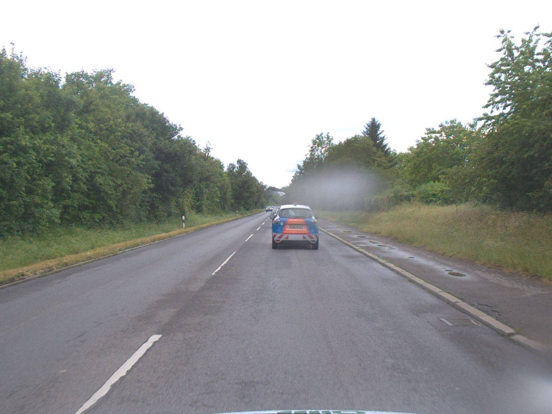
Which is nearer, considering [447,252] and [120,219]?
[447,252]

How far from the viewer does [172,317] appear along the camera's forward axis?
774 centimetres

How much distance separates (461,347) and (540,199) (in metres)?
16.2

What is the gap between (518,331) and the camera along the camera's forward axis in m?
6.73

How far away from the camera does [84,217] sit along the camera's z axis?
1148 inches

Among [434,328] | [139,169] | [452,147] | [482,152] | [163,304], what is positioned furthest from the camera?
[452,147]

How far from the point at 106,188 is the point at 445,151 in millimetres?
30942

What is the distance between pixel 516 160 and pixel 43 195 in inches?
757

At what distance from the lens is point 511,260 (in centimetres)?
1223

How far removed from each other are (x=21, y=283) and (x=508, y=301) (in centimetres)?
1009

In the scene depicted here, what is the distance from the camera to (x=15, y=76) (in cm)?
2207

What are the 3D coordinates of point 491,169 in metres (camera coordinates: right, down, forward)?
(8.93, -1.46, 22.82)

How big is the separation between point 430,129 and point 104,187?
3346 cm

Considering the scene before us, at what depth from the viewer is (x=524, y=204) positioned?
22255 mm

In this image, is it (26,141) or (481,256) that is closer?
(481,256)

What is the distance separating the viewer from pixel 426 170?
5375 cm

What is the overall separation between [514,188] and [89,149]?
71.0 feet

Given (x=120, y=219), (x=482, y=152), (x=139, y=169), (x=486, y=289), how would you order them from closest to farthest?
(x=486, y=289), (x=482, y=152), (x=120, y=219), (x=139, y=169)

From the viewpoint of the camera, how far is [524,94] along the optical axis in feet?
64.5

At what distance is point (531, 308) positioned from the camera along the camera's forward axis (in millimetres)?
7968

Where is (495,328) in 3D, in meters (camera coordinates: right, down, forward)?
(2.85, 1.50, 7.16)

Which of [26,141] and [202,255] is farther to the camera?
[26,141]

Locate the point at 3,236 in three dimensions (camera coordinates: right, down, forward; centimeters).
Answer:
(-1030, 106, 2137)
